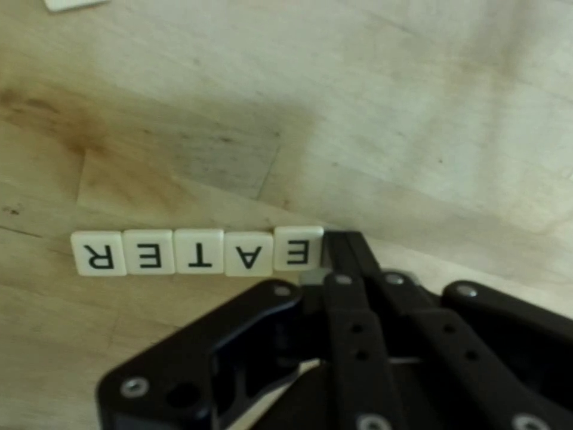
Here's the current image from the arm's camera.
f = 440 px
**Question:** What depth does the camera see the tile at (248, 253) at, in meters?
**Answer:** about 0.17 m

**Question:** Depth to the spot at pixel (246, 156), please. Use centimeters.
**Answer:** about 15 cm

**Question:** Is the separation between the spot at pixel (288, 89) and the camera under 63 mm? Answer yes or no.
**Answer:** no

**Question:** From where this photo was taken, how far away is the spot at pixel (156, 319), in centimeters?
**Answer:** about 19 cm

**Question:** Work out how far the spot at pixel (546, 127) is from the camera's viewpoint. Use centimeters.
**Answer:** about 16 cm

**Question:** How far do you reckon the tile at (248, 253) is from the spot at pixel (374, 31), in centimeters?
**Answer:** about 9 cm

